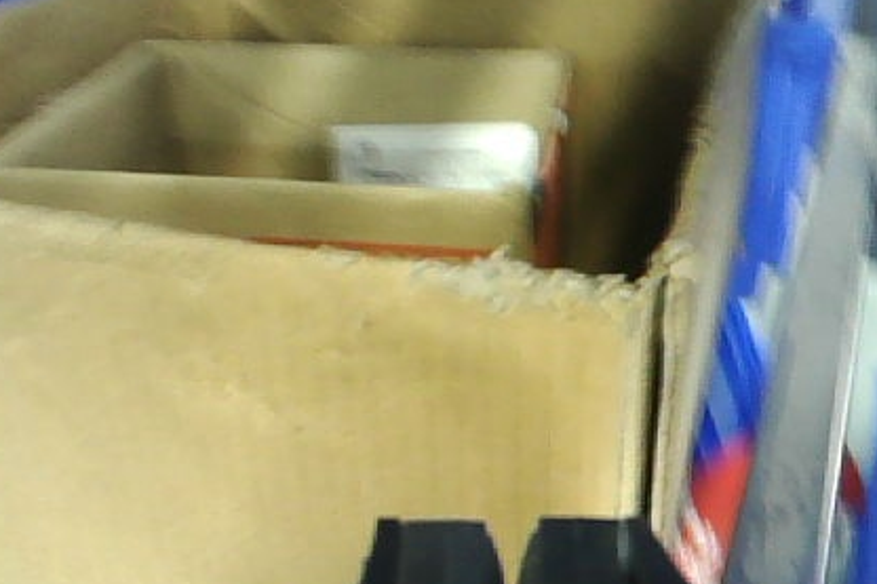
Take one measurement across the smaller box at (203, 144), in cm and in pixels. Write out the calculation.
Real size: about 20.5 cm
Opposite edges: (3, 139), (556, 155)
Apparent size = sqrt((556 - 3)^2 + (155 - 139)^2) = 553 px
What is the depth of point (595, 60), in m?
0.469
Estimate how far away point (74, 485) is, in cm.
29.8
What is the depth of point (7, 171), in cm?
35.8
